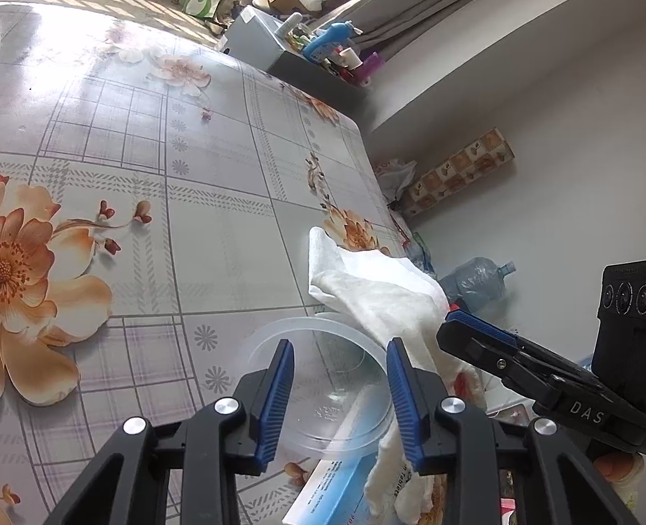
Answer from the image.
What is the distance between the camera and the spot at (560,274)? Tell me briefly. Around 4.4 ft.
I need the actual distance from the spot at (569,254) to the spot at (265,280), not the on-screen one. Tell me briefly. About 5.7 ft.
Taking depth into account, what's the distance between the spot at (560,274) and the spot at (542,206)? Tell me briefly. approx 1.3 ft
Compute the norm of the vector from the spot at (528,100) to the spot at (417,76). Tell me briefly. Looks like 2.6 ft.
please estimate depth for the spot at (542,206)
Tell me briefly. Looks like 4.5 ft.
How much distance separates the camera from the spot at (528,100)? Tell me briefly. Depth: 4.4 ft.
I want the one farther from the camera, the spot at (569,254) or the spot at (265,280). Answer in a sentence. The spot at (569,254) is the farther one.
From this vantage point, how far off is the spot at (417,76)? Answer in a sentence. Its depth is about 3.9 ft.
